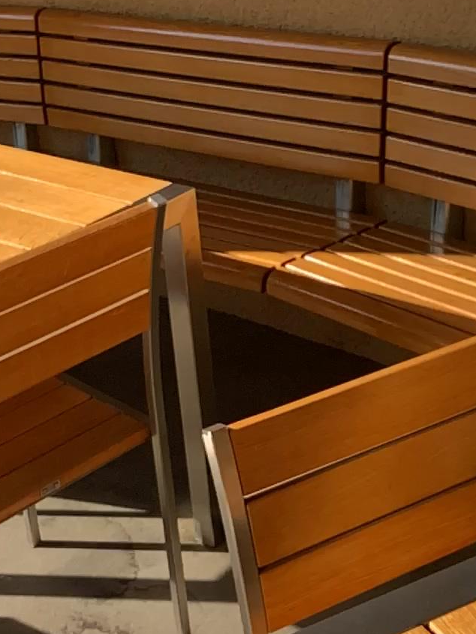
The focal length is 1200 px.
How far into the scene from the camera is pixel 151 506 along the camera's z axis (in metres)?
2.57

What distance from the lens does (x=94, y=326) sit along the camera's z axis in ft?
5.74

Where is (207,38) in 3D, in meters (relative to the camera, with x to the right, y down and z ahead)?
(-0.07, -0.66, 2.86)

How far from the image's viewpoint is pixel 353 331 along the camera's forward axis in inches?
97.1

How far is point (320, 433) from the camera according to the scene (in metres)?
1.18

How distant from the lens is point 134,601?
224 cm

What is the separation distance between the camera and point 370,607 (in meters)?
1.21

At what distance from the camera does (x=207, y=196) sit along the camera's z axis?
9.50ft

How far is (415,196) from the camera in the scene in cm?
258

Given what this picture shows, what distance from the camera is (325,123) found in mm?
2702
